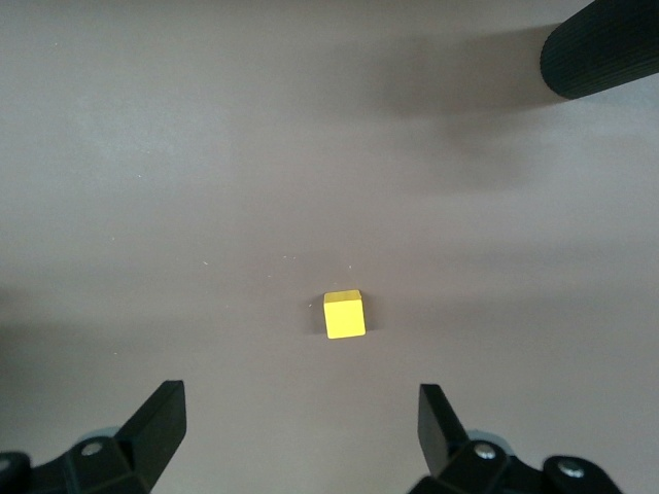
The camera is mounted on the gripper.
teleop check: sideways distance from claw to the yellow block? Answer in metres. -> 0.030 metres to the right
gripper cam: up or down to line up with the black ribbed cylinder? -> up
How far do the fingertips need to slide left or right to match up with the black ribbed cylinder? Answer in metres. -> 0.277 metres to the right
